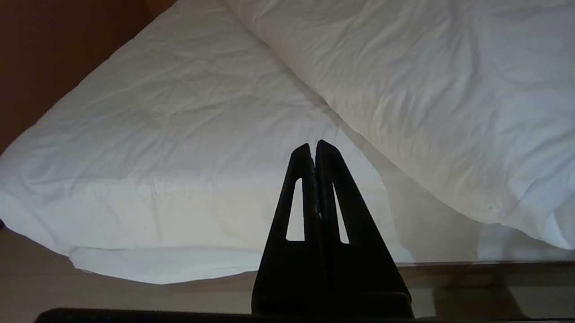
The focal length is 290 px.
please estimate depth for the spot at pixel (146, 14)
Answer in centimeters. 227.7 centimeters
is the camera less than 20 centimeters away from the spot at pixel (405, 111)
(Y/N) N
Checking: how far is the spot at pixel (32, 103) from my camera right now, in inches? 53.7 inches
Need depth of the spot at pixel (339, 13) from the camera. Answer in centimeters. 52.6 centimeters
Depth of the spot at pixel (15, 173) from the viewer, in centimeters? 55.0 centimeters
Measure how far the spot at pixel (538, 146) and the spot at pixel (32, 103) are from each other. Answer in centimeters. 181.1 centimeters
